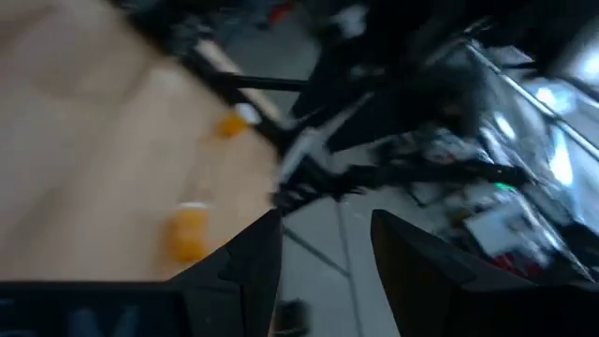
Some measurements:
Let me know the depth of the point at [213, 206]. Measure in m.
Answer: 0.49 m
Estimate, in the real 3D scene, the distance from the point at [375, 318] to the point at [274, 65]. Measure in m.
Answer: 3.21 m
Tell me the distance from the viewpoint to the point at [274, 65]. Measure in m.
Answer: 4.05 m
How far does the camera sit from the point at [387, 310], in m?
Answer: 3.00 m
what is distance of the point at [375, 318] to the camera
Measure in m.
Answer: 2.73 m
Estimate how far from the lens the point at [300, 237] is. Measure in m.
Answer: 2.40 m
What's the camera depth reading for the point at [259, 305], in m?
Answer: 0.07 m
